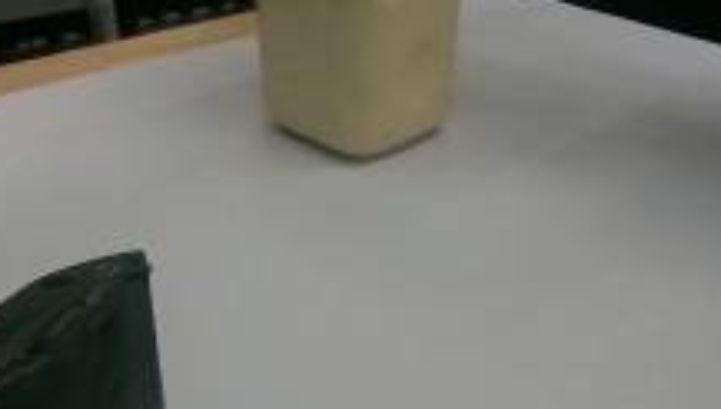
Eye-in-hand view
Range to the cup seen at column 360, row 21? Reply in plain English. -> About 33.6 cm from the camera.
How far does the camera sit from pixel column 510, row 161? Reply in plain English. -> Around 38.1 cm.
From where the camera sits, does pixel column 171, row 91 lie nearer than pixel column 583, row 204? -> no
